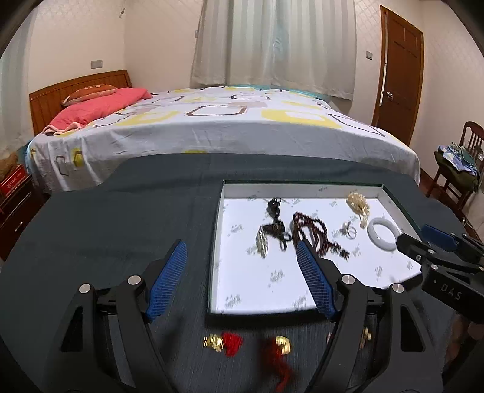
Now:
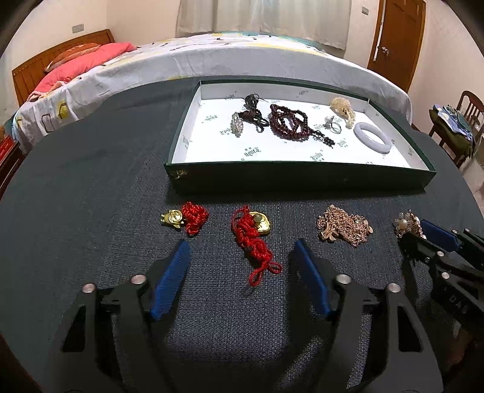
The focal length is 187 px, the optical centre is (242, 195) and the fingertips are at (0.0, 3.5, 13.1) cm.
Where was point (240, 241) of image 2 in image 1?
[267, 362]
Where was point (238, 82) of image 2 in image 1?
[260, 183]
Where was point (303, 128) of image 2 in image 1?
[323, 243]
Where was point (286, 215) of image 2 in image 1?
[304, 336]
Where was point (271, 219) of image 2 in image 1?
[292, 340]
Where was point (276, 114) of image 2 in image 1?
[297, 225]
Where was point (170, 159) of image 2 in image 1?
[211, 301]
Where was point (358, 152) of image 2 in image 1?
[370, 257]
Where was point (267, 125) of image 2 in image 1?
[290, 240]
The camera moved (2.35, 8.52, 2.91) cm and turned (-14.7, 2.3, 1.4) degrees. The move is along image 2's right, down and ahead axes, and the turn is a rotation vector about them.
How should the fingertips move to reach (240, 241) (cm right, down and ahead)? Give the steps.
In image 1: (267, 362)
Lens distortion: too large to triangulate
Estimated depth ≈ 12.7 cm
Right of the camera = (x − centre x) × depth ÷ focal length = (240 − 242) × 12.7 ÷ 187 = -0.1 cm
Down from the camera = (y − centre y) × depth ÷ focal length = (241 − 195) × 12.7 ÷ 187 = 3.1 cm
From the fingertips = (right, down, depth) − fingertips = (-0.1, 3.1, 12.7) − (0.0, 3.5, 13.1) = (-0.1, -0.4, -0.4) cm
Is that point where the fingertips would close? yes
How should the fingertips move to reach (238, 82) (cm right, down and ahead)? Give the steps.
In image 1: (260, 183)
Lens distortion: too large to triangulate
Estimated depth ≈ 26.6 cm
Right of the camera ≈ -0.6 cm
Down from the camera ≈ -18.5 cm
From the fingertips = (right, down, depth) − fingertips = (-0.6, -18.5, 26.6) − (0.0, 3.5, 13.1) = (-0.6, -22.0, 13.5) cm
Is that point where the fingertips would close? no
